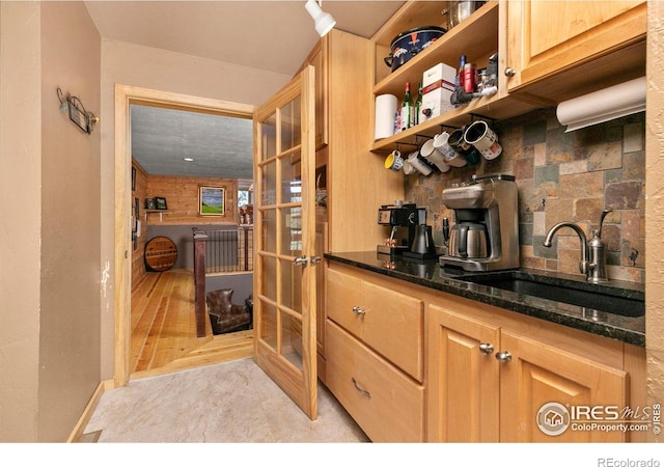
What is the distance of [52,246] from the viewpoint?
48.7 inches

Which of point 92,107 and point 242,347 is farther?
point 242,347

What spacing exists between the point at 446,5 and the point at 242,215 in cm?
689

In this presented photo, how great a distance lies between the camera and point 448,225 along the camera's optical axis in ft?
5.30

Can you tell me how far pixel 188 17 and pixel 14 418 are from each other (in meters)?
2.13

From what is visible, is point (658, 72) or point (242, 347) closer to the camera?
point (658, 72)

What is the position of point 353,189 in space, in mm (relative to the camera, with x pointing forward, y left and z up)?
(1842, -135, 280)

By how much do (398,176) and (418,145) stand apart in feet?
0.84

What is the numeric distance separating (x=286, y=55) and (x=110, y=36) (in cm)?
115

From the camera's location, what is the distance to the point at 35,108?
1.13 meters

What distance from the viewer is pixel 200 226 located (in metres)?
7.97

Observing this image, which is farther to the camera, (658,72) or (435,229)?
(435,229)

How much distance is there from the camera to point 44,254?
1.17m

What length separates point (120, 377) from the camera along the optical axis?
1949 millimetres

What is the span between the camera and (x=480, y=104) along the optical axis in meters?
1.17

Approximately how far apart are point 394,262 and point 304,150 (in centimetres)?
77

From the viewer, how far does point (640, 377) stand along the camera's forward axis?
1.79 feet

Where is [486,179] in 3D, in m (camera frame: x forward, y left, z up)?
(1.19, -0.63, 0.22)

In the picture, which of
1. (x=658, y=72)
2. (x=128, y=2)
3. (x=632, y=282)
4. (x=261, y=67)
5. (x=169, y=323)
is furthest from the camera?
(x=169, y=323)

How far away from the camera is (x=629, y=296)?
0.89 meters

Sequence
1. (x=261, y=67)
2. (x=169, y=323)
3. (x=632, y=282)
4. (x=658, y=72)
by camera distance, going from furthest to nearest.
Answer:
(x=169, y=323), (x=261, y=67), (x=632, y=282), (x=658, y=72)

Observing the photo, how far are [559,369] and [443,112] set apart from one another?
1.15 metres

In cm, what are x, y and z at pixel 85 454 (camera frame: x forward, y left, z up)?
(62, 53, -47)
